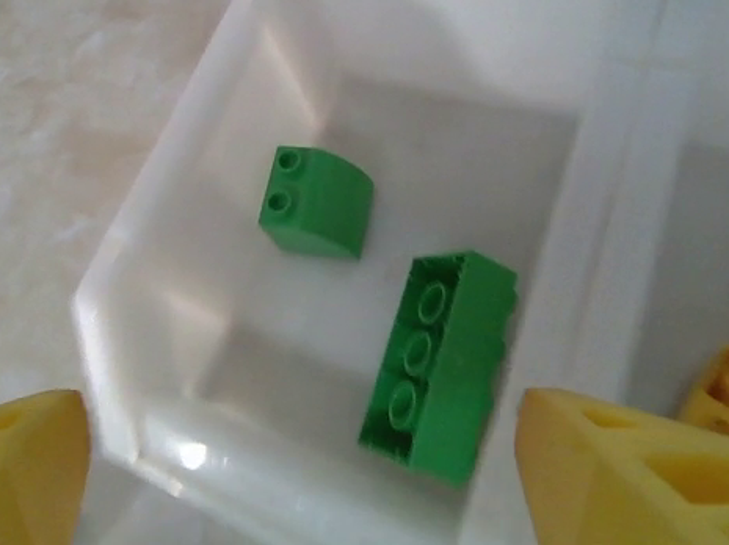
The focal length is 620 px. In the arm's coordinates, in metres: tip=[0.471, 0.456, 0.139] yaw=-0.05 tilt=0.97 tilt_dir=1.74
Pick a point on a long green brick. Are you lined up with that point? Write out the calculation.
Long green brick: at (441, 364)
Spot straight below the gripper: (399, 461)
Error right in the picture ≈ 0.015 m
Error up in the picture ≈ 0.025 m
Picture right, in the arm's axes = (cos(yaw), sin(yaw)) = (cos(-0.05), sin(-0.05)) = (0.999, -0.050)
Picture up, in the arm's axes = (-sin(yaw), cos(yaw)) = (0.050, 0.999)
Move = error right · picture right + error up · picture up = 0.015 · (0.999, -0.050) + 0.025 · (0.050, 0.999) = (0.016, 0.024) m
New position = tip + move = (0.471, 0.456) + (0.016, 0.024) = (0.487, 0.480) m
Distance to move = √(0.016² + 0.024²) = 0.029 m
Lined up (within 0.02 m)? 0.029 ≥ 0.02, so no
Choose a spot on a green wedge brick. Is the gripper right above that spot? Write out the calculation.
Green wedge brick: at (317, 202)
Spot straight below the gripper: (399, 461)
Error right in the picture ≈ -0.022 m
Error up in the picture ≈ 0.084 m
Picture right, in the arm's axes = (cos(yaw), sin(yaw)) = (cos(-0.05), sin(-0.05)) = (0.999, -0.050)
Picture up, in the arm's axes = (-sin(yaw), cos(yaw)) = (0.050, 0.999)
Move = error right · picture right + error up · picture up = -0.022 · (0.999, -0.050) + 0.084 · (0.050, 0.999) = (-0.018, 0.085) m
New position = tip + move = (0.471, 0.456) + (-0.018, 0.085) = (0.453, 0.541) m
Distance to move = √((-0.018)² + 0.085²) = 0.087 m
Lined up (within 0.02 m)? 0.087 ≥ 0.02, so no
